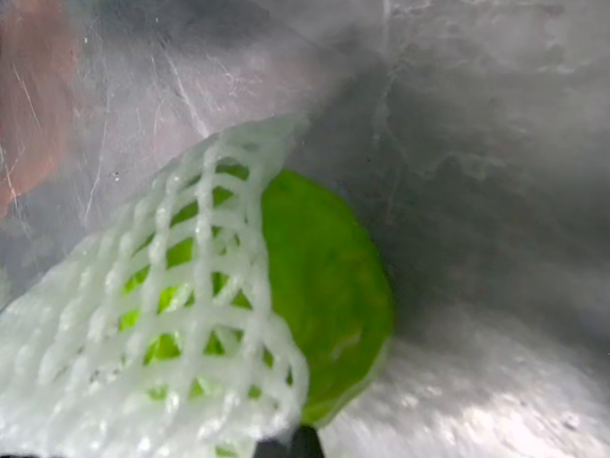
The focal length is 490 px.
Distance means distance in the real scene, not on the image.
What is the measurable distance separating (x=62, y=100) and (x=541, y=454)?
0.38 metres

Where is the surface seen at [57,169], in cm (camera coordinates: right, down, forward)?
(-20.0, -4.6, 38.3)

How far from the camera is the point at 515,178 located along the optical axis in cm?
12.3

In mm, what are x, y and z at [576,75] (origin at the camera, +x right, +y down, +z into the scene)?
(60, -32, 111)

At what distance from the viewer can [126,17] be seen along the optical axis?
277mm

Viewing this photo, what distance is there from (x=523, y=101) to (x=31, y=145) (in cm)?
44.8

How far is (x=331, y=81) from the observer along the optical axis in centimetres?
16.3

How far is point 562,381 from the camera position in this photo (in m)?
0.12

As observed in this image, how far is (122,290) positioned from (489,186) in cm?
9.3

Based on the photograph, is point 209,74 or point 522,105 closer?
point 522,105

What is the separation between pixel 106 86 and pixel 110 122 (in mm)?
23

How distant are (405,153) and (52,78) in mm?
356

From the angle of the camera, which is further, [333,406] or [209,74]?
[209,74]

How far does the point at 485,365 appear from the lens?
0.436 feet

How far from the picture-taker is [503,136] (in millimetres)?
124

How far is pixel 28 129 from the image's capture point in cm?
44.5

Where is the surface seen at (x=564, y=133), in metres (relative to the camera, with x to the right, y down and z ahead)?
(0.058, -0.021, 0.114)

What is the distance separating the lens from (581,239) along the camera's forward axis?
11.4cm

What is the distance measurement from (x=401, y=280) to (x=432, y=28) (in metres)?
0.07

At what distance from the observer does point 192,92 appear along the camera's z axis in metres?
0.23
